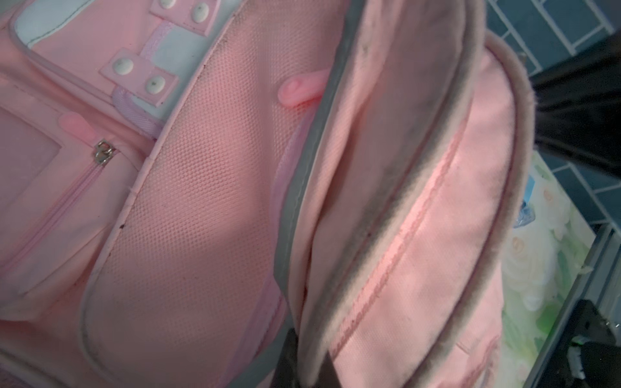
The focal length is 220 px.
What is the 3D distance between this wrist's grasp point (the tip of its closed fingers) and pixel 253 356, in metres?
0.034

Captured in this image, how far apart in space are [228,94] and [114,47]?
0.089m

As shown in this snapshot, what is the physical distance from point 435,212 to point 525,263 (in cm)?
40.6

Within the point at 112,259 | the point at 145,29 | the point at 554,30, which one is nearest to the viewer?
the point at 112,259

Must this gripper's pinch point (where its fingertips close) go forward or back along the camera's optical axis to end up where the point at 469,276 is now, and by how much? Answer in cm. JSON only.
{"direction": "back", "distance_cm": 1.9}

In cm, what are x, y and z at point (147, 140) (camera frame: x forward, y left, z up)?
(12.4, 8.9, 3.8)

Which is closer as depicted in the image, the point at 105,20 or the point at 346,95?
the point at 346,95

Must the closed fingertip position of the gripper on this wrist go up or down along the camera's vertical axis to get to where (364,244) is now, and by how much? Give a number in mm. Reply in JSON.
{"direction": "up", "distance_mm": 41}

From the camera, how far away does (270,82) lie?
11.0 cm

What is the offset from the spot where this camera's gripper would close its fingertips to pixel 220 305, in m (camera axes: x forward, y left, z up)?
(0.018, 0.041, 0.006)

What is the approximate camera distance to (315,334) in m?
0.069

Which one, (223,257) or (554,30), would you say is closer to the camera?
(223,257)

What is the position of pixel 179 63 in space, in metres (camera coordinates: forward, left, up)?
(0.128, 0.072, 0.082)

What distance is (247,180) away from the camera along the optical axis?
111mm

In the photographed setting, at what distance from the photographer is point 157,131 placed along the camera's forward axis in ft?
0.396

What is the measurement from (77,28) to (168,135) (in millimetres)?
106

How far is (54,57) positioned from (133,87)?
56mm

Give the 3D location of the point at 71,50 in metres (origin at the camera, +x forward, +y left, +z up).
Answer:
(0.135, 0.142, 0.094)

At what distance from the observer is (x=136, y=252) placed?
108 millimetres

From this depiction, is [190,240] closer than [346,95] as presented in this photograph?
No

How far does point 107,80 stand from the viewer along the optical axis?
0.426 ft

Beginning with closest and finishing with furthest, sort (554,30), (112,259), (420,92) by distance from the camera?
(420,92) < (112,259) < (554,30)

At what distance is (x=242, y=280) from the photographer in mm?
113

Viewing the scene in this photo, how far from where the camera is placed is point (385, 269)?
0.074 metres

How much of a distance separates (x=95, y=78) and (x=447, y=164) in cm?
19.2

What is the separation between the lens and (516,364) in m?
0.281

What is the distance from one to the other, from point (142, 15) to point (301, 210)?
0.543 feet
